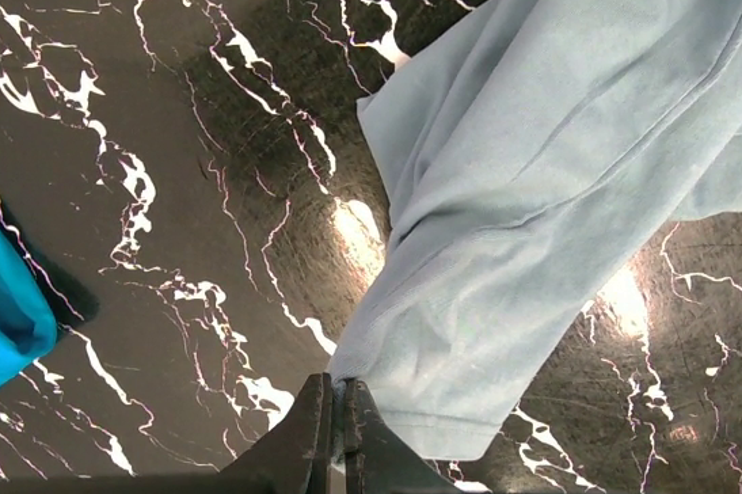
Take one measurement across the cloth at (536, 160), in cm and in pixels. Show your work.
True span ≈ 13.3 cm
Endpoints: (437, 41), (622, 264)
Span in the image = √((622 - 437)² + (264 - 41)²) = 290 px
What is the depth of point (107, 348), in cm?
33.4
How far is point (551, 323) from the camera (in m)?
0.270
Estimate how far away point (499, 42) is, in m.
0.225
